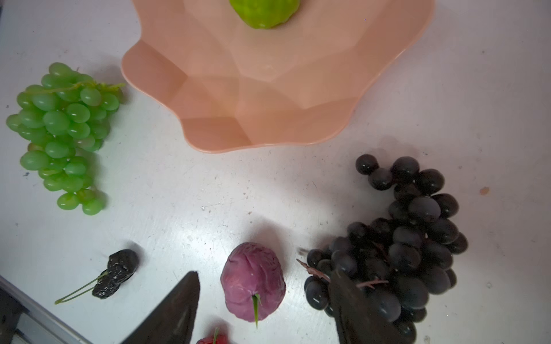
If someone who confuses left with right were asked to point at the object on the right here, which would they point at, the green ball at pixel [67, 201] or the bumpy lime-green ball at pixel [263, 13]?
Answer: the green ball
Viewed upside down, would the bumpy lime-green ball at pixel [263, 13] look lower in the photo than the green ball at pixel [67, 201]?
Answer: yes
Along the camera's left-right direction, which way would the bumpy lime-green ball at pixel [263, 13] have to move to get farther from the green ball at pixel [67, 201]: right or left?
Answer: right
